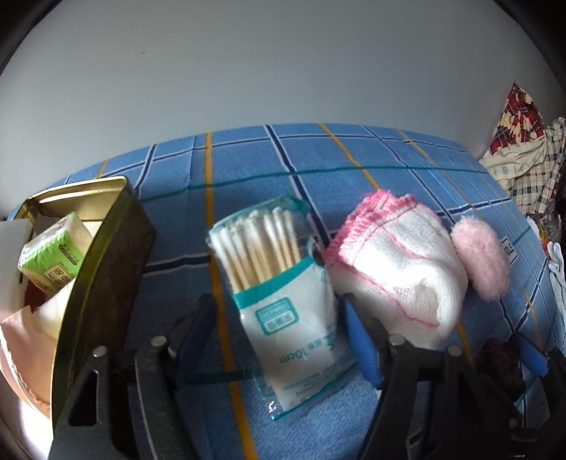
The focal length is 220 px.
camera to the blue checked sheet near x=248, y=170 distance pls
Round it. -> 20 centimeters
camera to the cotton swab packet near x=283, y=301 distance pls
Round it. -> 10 centimeters
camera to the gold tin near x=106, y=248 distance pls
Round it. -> 9 centimeters
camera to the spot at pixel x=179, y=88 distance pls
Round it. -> 20 centimeters
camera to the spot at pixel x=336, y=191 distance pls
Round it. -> 19 centimeters
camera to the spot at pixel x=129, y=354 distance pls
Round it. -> 6 centimeters
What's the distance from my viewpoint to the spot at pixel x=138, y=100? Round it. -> 19 centimeters
